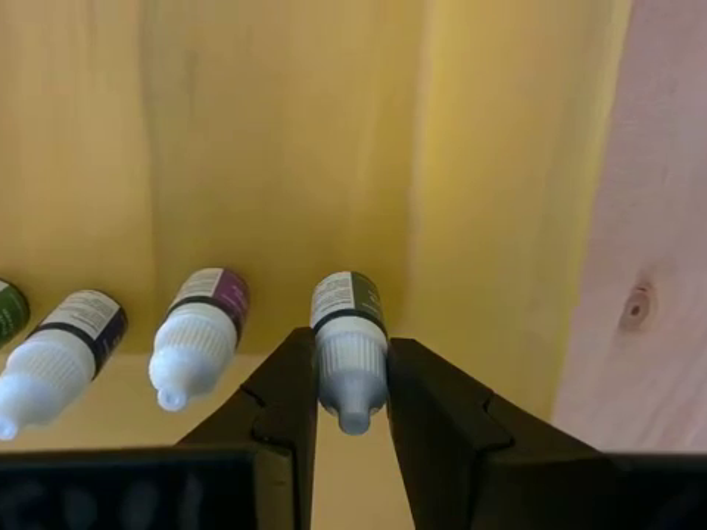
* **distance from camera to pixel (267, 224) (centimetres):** 13.1
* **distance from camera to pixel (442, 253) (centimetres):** 13.9
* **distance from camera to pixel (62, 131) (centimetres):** 11.7
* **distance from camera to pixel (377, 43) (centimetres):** 11.9
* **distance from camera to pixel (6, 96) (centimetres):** 11.3
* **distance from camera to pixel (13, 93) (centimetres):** 11.3
